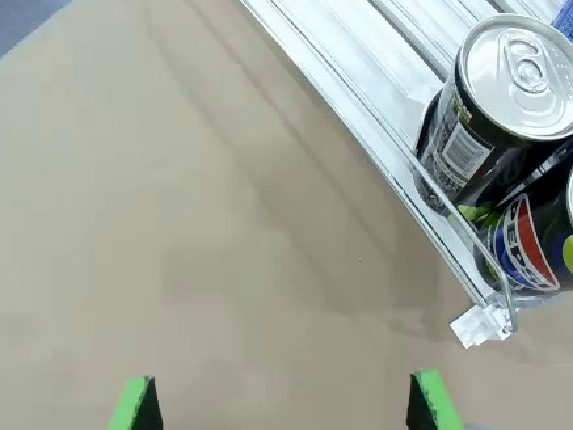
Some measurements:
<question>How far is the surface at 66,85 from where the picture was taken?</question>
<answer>0.312 meters</answer>
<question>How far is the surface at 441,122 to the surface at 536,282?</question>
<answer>0.079 meters</answer>
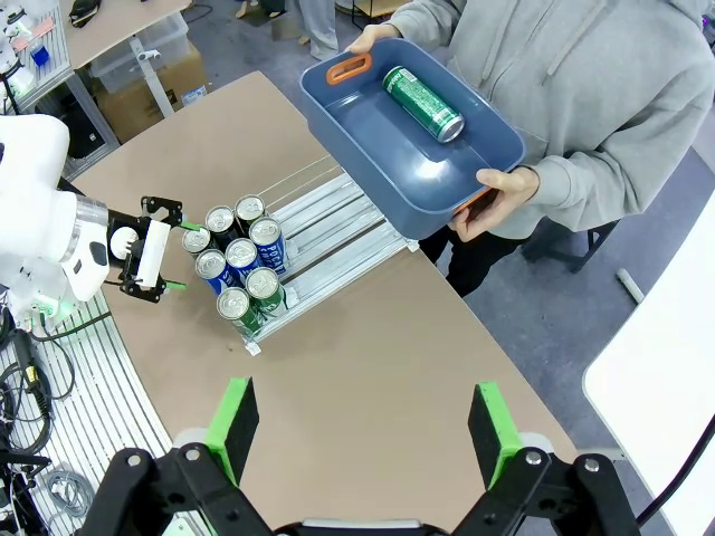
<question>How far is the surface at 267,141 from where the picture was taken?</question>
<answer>0.875 meters</answer>
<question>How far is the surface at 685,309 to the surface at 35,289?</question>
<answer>1.596 meters</answer>
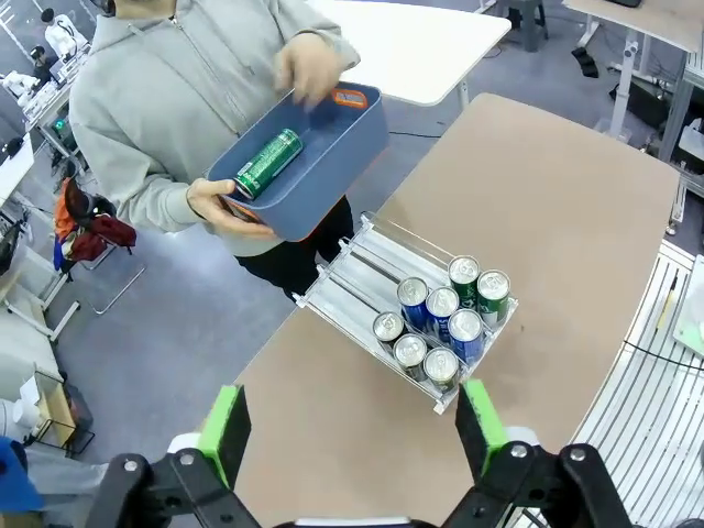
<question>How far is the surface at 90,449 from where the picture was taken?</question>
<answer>1.786 meters</answer>
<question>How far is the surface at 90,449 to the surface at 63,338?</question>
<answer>0.936 meters</answer>
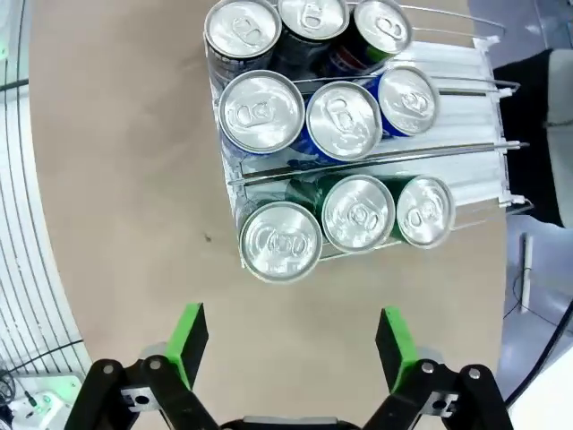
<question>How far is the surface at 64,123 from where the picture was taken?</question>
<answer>0.284 meters</answer>
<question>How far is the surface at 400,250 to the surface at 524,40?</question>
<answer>2.001 meters</answer>
